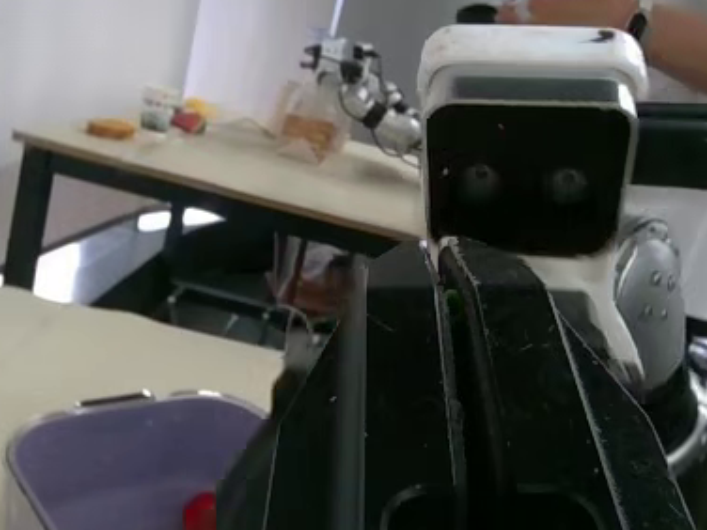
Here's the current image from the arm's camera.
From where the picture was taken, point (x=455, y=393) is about 2.6 in away.
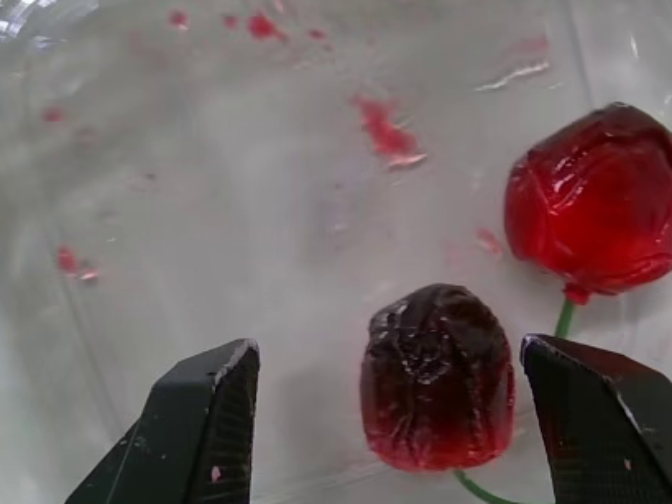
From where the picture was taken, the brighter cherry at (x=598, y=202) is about 4.0 in away.
